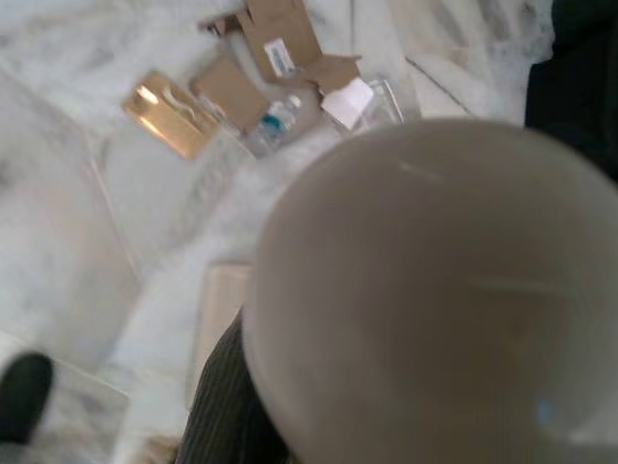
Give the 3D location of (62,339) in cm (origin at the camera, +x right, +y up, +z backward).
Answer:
(-34.9, -15.3, -66.0)

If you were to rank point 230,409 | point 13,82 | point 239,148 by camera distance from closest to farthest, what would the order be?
point 230,409 < point 13,82 < point 239,148

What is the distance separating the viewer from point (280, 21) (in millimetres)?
822

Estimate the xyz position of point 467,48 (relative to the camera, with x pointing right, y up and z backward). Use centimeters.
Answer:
(38.2, 44.2, -106.9)

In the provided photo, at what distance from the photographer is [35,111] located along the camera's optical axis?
66.1cm

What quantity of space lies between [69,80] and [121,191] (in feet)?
0.579

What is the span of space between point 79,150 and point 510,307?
73.3 centimetres

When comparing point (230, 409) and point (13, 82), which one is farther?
point (13, 82)

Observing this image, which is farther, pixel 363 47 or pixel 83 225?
pixel 363 47

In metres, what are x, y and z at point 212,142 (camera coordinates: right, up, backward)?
(-0.162, 0.150, -0.771)

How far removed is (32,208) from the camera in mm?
652

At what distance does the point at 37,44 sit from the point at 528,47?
1.128 m

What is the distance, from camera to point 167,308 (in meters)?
0.726

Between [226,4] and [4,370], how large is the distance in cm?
66.5

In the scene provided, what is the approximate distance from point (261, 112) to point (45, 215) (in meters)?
0.368

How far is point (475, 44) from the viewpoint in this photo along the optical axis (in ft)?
3.552

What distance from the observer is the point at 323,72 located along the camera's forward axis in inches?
32.11

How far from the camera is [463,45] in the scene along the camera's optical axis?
1.064 m

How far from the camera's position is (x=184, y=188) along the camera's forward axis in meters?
0.748

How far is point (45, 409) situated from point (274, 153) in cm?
52.1

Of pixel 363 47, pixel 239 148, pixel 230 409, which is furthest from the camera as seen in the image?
pixel 363 47

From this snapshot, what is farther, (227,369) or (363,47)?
(363,47)

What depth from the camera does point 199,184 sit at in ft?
2.494
